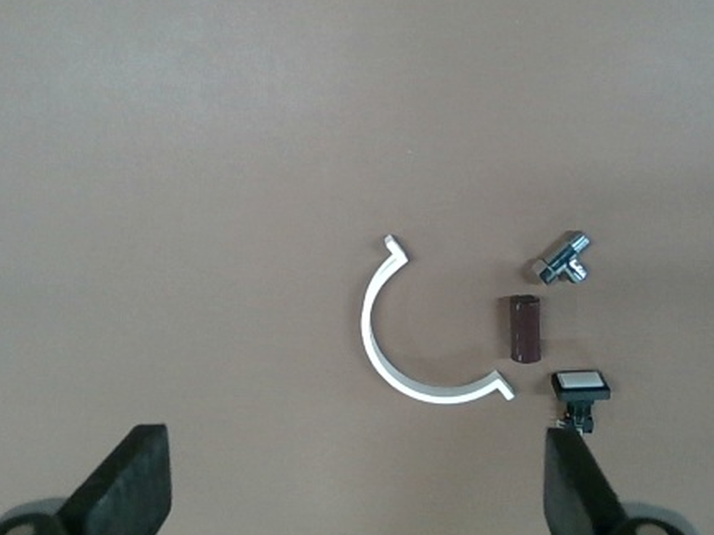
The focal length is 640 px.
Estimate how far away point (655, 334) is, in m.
0.64
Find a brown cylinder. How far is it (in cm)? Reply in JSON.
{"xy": [525, 307], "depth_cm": 60.5}
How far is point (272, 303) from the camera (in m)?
0.63
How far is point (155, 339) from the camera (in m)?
0.64
